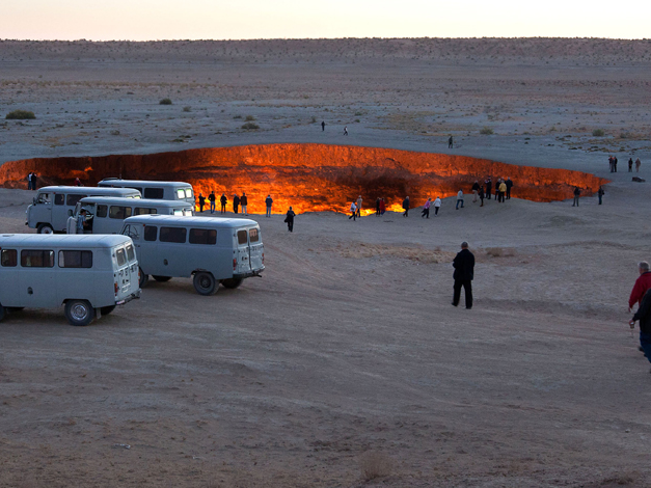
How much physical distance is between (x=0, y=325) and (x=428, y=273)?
43.8 ft

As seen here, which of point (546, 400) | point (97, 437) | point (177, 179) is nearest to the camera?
point (97, 437)

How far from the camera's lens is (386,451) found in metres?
8.56

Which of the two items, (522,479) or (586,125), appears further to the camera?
(586,125)

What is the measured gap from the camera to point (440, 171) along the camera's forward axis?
46.4 m

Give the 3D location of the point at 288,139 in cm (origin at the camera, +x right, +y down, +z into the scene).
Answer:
(-263, -733, 5114)

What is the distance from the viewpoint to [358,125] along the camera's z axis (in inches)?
2462

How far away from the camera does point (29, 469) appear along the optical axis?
26.2 feet

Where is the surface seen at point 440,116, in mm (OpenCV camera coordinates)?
(11395, -12584, 72314)

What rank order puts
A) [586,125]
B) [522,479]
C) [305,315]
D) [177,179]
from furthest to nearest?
[586,125], [177,179], [305,315], [522,479]

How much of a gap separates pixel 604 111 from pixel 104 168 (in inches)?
2139

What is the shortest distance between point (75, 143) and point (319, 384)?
45.1 m

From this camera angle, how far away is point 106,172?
46003 millimetres

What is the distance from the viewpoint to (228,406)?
10.2 m

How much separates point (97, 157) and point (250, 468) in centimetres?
4120

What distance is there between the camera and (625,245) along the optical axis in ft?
88.1

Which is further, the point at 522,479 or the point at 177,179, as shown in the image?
the point at 177,179

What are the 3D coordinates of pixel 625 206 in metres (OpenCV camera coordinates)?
(15.03, -1.90, 36.82)

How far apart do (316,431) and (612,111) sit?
76.4 m

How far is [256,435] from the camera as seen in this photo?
361 inches

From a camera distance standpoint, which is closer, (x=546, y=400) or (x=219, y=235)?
(x=546, y=400)

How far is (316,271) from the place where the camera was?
2347 cm

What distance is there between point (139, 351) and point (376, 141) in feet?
132
